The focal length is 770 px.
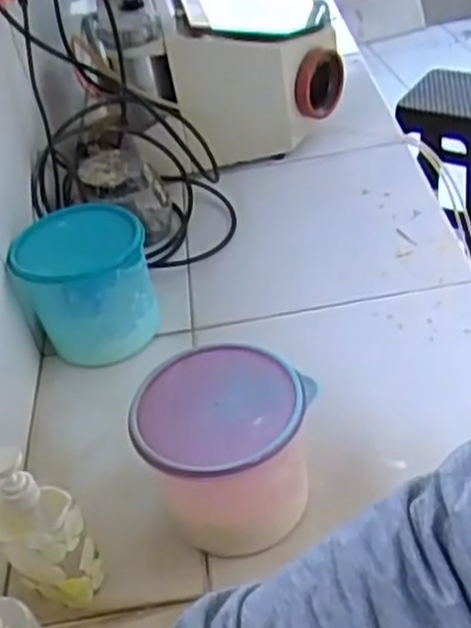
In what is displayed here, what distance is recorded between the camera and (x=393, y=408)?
3.001ft

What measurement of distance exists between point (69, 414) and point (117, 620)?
29.5 centimetres

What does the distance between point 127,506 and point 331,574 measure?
0.429m

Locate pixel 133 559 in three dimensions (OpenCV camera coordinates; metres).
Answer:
(-0.103, 0.248, 0.779)

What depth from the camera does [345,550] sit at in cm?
42.9

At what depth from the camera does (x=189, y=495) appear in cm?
68.8

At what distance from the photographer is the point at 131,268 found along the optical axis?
3.096ft

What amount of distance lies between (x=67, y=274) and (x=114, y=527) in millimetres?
297

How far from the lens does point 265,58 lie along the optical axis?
4.042ft

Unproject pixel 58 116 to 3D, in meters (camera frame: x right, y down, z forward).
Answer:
(-0.346, -0.386, 1.543)

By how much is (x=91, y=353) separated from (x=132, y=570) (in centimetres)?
31.2

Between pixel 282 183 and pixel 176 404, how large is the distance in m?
0.563

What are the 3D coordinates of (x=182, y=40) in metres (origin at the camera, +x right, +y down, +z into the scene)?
(-0.079, -0.409, 1.179)

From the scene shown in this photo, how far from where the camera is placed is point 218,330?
103.1cm

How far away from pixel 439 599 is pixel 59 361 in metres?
0.720

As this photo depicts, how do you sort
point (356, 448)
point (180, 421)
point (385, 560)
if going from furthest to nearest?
point (356, 448) → point (180, 421) → point (385, 560)

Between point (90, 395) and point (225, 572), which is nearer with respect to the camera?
point (225, 572)

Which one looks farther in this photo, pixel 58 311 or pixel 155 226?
pixel 155 226

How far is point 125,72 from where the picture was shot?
3.986ft

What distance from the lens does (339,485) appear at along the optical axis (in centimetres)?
85.3

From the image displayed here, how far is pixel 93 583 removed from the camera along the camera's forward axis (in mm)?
754

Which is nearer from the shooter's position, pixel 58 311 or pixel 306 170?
pixel 58 311

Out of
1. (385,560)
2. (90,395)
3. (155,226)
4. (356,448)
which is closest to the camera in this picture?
(385,560)
